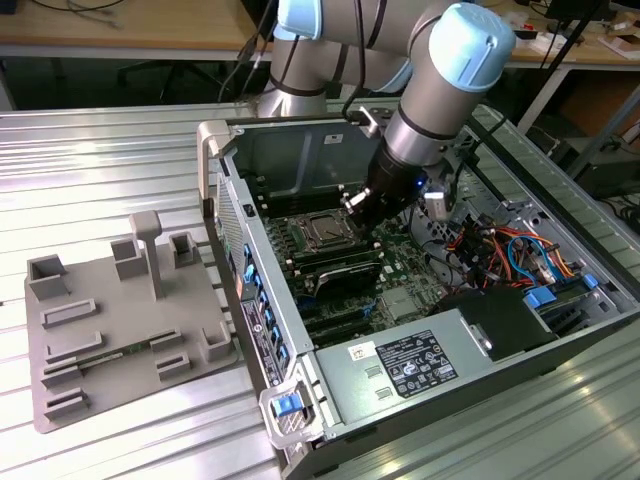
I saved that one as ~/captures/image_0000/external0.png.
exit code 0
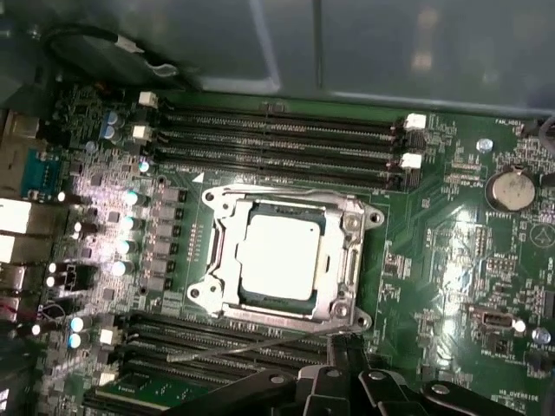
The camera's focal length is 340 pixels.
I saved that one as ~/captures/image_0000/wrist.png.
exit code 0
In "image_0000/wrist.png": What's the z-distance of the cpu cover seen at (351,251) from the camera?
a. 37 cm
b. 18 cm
b. 18 cm
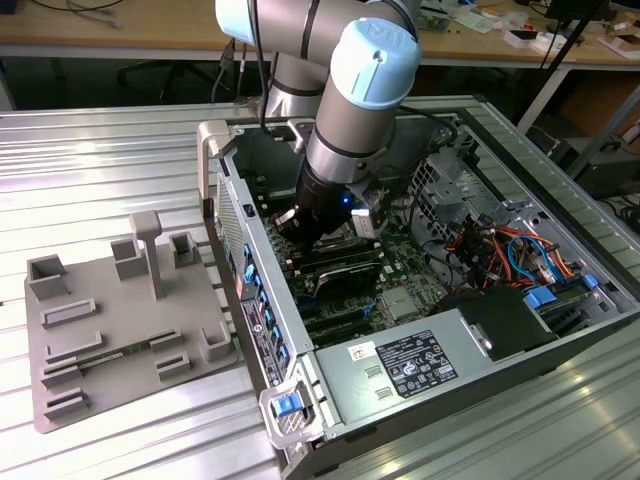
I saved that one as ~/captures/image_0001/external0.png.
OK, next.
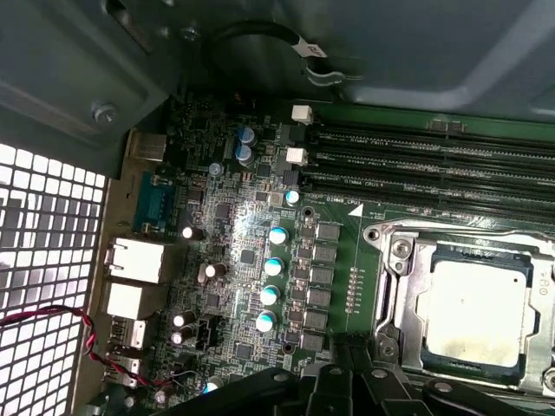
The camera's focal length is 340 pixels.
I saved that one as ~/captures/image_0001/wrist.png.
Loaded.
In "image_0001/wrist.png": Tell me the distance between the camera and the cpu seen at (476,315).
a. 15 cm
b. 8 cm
a. 15 cm
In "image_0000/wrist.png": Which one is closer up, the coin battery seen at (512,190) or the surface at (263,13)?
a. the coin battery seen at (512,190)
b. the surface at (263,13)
b. the surface at (263,13)
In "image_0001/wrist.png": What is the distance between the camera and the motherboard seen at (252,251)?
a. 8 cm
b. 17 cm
b. 17 cm
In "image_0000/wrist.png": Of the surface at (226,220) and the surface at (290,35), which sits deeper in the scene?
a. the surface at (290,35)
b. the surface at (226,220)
b. the surface at (226,220)
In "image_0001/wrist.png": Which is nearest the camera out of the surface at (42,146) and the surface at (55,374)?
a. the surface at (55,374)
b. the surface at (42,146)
b. the surface at (42,146)
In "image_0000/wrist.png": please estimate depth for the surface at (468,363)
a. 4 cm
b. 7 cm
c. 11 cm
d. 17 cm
d. 17 cm
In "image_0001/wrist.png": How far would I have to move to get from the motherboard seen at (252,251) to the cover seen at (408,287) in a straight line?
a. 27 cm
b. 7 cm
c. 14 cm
b. 7 cm
